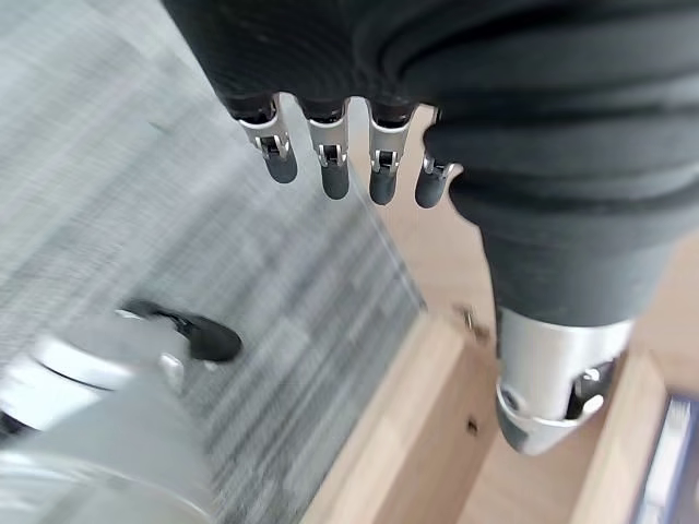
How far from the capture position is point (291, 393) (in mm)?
645

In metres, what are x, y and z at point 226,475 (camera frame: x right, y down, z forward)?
(-0.226, 0.336, 0.591)

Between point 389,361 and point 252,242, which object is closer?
point 252,242

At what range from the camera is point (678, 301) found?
359mm

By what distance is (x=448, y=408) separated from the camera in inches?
28.94

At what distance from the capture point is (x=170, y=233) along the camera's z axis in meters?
0.534

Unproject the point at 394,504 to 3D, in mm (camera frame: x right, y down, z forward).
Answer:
(73, 443, 678)

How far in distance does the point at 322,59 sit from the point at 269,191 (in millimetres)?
572

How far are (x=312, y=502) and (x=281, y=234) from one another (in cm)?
51.9

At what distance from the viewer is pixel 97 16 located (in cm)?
47.6

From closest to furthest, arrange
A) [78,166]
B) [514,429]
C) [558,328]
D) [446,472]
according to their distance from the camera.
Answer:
[558,328] → [514,429] → [78,166] → [446,472]

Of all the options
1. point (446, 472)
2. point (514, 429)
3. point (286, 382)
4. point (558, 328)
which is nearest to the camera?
point (558, 328)

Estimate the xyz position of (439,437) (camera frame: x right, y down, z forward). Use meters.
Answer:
(0.173, 0.331, 0.725)

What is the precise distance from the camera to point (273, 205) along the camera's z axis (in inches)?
23.99

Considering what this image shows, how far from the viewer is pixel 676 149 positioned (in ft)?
0.143

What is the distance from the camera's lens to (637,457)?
0.381m

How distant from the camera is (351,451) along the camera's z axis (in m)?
0.671

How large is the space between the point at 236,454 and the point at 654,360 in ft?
2.080

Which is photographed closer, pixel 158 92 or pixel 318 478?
pixel 158 92

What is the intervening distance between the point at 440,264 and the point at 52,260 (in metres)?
0.603

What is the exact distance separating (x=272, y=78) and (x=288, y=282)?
0.569m

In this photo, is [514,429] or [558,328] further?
[514,429]

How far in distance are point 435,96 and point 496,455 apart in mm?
891
